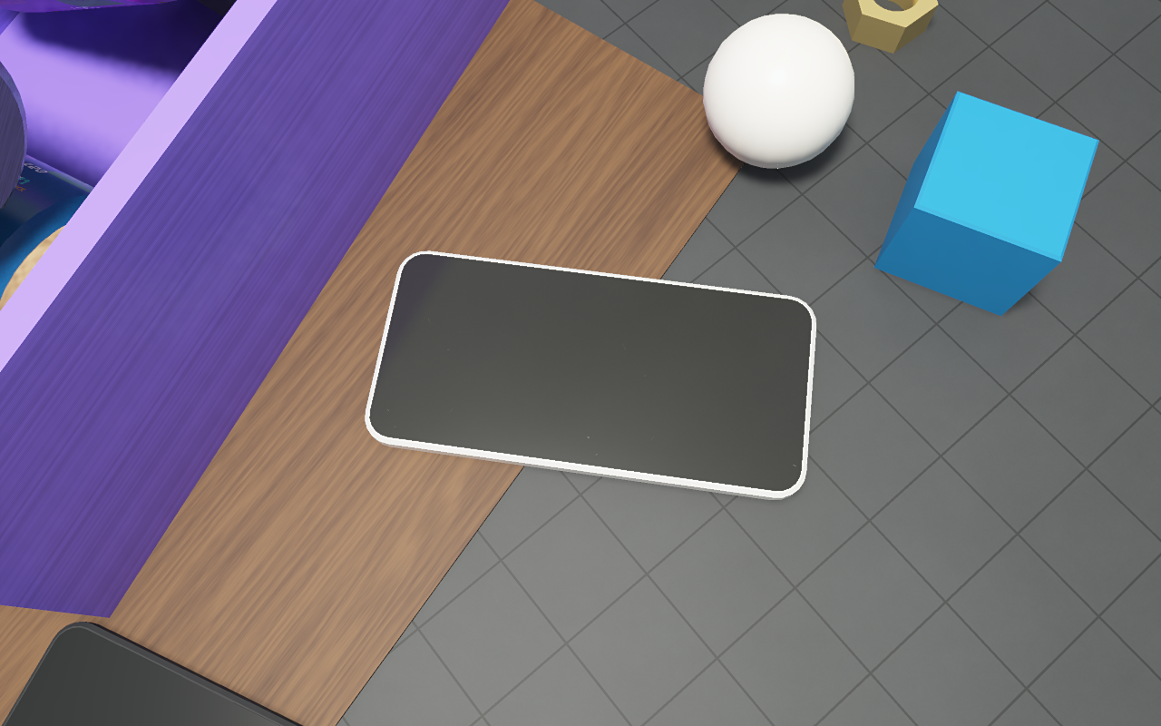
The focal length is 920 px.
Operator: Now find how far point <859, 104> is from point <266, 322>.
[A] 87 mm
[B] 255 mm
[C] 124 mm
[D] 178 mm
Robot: B
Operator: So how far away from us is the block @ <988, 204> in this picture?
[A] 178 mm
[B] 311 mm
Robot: B
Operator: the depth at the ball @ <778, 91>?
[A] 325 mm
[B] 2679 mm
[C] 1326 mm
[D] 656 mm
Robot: A
